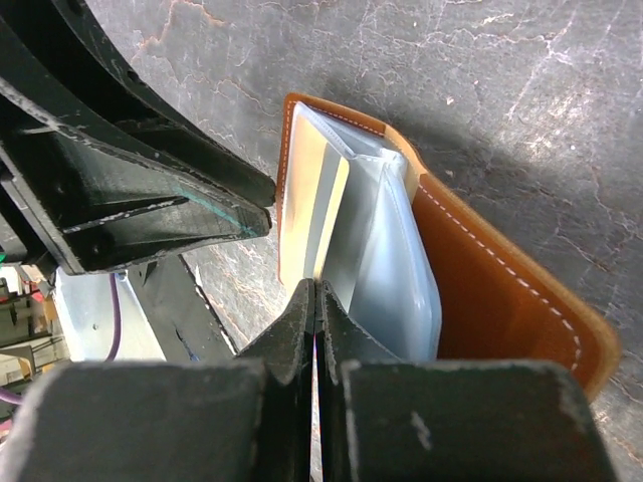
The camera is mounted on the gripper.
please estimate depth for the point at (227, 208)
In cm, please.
16.2
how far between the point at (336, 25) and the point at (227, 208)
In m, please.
0.097
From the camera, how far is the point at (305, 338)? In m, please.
0.091
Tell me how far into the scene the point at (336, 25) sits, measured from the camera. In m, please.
0.177
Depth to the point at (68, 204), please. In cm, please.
15.4
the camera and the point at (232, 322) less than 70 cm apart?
Yes
